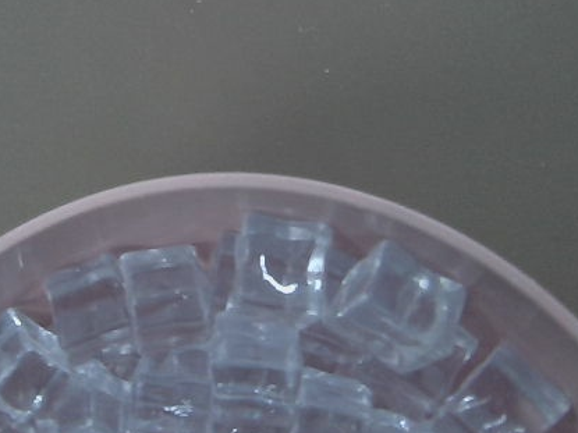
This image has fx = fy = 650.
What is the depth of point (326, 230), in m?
0.16
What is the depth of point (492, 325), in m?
0.16
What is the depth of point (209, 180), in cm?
14.6
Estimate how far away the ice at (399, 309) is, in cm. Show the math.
Real size ≈ 3.2 cm
Edges: (346, 276), (453, 343)
Apparent size = √((453 - 346)² + (343 - 276)²) = 126 px
Depth = focal length · real size / apparent size = 650 · 3.2 / 126 = 16.5 cm
